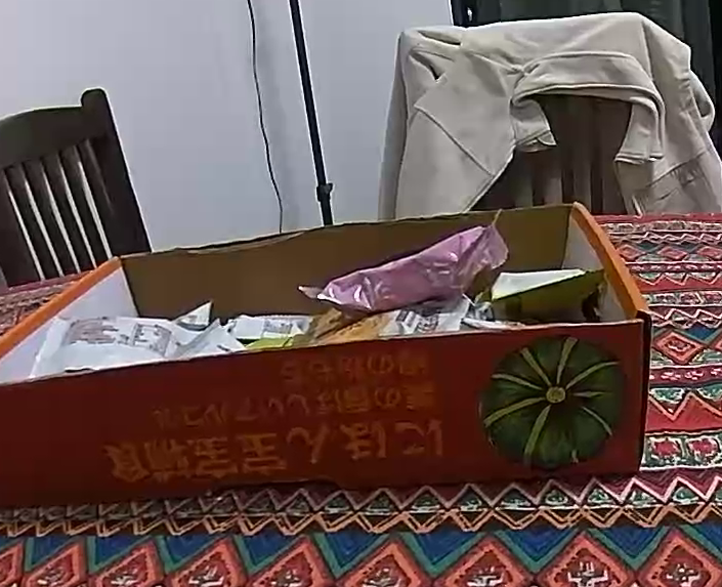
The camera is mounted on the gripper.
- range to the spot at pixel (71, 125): 1.21m.
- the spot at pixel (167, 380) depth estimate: 0.31m.
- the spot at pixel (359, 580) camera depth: 0.26m.
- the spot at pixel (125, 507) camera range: 0.34m.
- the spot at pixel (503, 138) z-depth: 1.25m.
